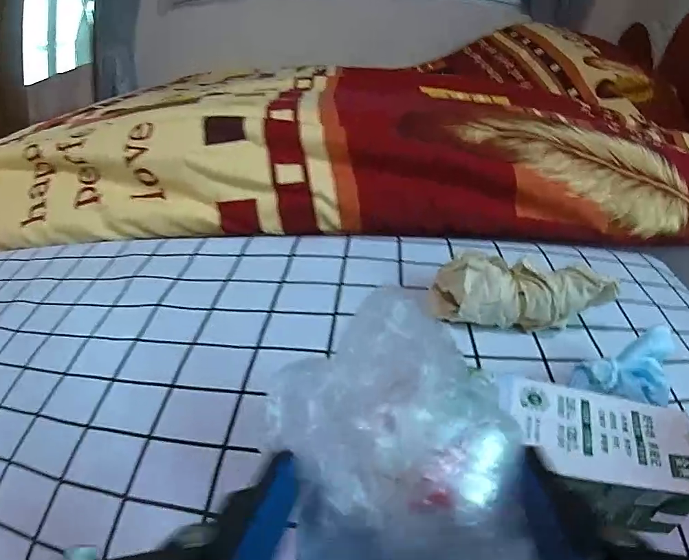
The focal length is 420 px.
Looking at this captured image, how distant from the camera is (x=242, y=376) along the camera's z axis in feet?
0.777

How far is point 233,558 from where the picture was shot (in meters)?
0.063

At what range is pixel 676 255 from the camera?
420 mm

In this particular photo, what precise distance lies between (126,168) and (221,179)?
0.395ft

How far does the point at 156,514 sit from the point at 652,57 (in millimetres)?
1886

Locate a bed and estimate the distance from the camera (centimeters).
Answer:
(346,166), 40.2 centimeters

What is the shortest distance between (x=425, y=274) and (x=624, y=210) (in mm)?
255

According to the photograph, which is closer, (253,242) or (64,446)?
(64,446)

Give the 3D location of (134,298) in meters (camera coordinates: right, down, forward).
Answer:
(-0.170, 0.009, 0.310)

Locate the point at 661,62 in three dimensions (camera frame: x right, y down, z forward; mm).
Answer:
(1107, -881, 1080)

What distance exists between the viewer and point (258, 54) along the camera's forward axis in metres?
1.644

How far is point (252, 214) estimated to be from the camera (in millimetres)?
411

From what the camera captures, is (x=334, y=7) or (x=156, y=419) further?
(x=334, y=7)

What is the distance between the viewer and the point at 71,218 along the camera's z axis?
0.416 m

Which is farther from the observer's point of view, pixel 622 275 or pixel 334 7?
pixel 334 7

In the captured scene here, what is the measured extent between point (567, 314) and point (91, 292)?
14.83 inches

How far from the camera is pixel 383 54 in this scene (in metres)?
1.626

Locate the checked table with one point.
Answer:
[37, 358]

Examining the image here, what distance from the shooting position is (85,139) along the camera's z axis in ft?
1.361

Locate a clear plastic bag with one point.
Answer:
(395, 399)
